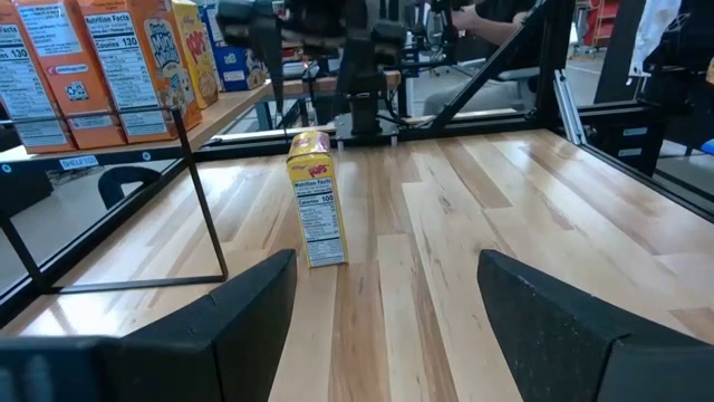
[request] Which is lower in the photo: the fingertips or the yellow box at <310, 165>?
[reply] the fingertips
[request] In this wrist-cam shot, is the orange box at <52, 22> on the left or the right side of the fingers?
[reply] left
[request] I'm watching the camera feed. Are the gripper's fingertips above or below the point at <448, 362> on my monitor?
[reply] above
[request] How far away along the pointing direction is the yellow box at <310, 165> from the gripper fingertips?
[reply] approx. 8.9 inches
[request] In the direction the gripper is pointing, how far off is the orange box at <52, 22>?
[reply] approx. 8.4 inches
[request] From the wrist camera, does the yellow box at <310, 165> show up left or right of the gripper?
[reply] left
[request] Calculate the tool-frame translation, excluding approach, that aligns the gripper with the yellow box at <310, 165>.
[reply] left: 2.2 inches, then down: 1.0 inches
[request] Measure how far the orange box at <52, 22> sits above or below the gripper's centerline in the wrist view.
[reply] up: 3.7 inches
